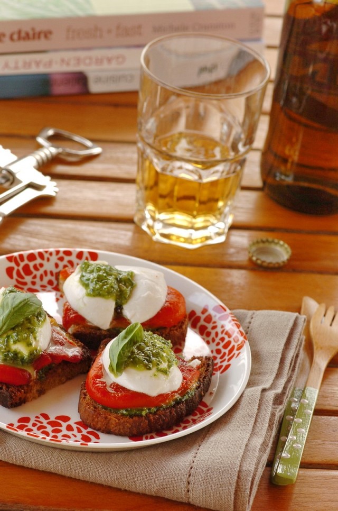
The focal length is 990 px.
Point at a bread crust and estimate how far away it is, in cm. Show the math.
Pixel: (149, 419)
Edge pixels: (87, 425), (207, 390)
Size in the image = √((207 − 87)² + (425 − 390)²) = 125 px
True size ≈ 6.9 cm
Depth = focal length × true size / size in the image = 990 × 6.9 / 125 = 54.6 cm
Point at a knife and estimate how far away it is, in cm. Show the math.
Pixel: (299, 383)
Edge pixels: (274, 483), (313, 301)
Size in the image = √((313 − 274)² + (483 − 301)²) = 186 px
True size ≈ 11.5 cm
Depth = focal length × true size / size in the image = 990 × 11.5 / 186 = 61.2 cm
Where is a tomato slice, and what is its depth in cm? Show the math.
Pixel: (120, 321)
Edge pixels: (62, 320), (185, 310)
Size in the image = √((185 − 62)² + (320 − 310)²) = 123 px
True size ≈ 7.6 cm
Depth = focal length × true size / size in the image = 990 × 7.6 / 123 = 61.2 cm
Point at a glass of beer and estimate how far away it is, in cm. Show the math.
Pixel: (194, 134)
Edge pixels: (178, 244), (210, 36)
Size in the image = √((210 − 178)² + (244 − 36)²) = 210 px
True size ≈ 15.3 cm
Depth = focal length × true size / size in the image = 990 × 15.3 / 210 = 72.1 cm
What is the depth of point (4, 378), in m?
0.56
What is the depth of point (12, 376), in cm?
55.8
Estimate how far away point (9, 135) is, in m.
0.82
